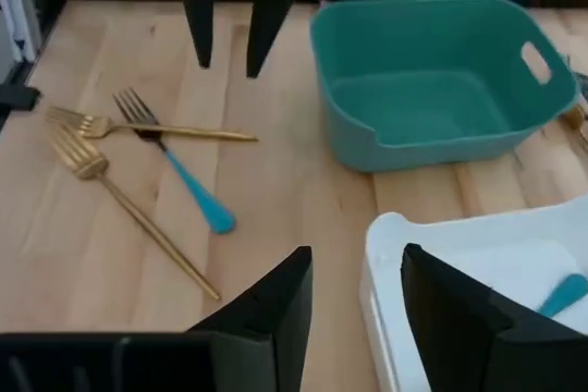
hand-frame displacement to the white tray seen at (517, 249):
Right: 14.3 centimetres, down: 8.4 centimetres, forward: 15.7 centimetres.
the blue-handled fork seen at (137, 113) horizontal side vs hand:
Left.
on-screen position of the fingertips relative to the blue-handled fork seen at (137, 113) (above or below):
Below.
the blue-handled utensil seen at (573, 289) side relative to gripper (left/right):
Right.
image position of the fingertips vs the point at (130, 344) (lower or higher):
Higher.
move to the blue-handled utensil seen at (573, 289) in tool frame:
Right: 17.6 centimetres, down: 10.3 centimetres, forward: 12.9 centimetres.
